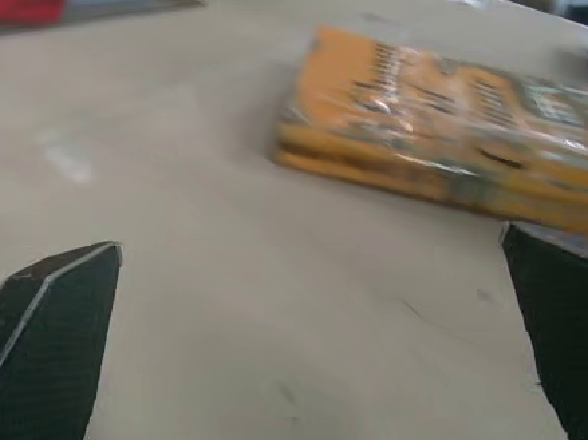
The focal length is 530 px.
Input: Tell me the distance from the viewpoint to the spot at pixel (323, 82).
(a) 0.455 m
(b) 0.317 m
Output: b
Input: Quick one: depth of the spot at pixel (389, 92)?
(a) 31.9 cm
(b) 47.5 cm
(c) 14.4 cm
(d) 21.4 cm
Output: a
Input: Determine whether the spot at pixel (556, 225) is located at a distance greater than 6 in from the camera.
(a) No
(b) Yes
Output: b
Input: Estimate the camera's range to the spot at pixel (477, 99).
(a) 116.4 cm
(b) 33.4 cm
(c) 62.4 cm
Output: b
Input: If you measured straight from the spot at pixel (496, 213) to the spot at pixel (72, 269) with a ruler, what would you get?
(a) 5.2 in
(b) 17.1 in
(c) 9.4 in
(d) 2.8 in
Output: c
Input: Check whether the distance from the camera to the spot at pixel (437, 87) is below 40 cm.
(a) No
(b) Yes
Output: b
